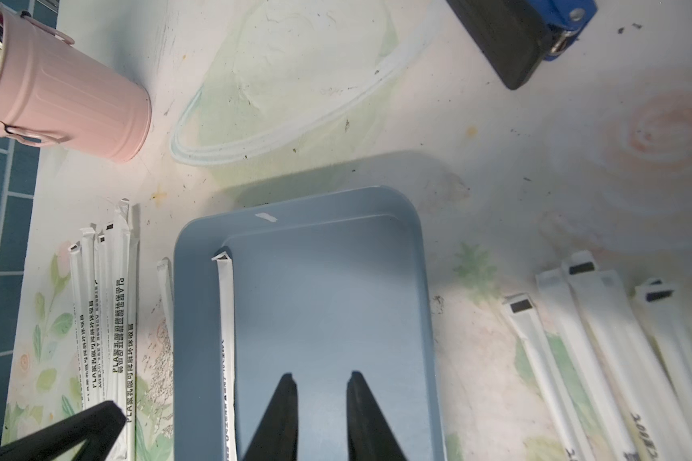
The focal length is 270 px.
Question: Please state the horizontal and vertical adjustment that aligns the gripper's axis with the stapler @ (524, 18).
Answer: 10.5 cm right and 11.6 cm up.

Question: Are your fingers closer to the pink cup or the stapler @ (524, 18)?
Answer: The stapler.

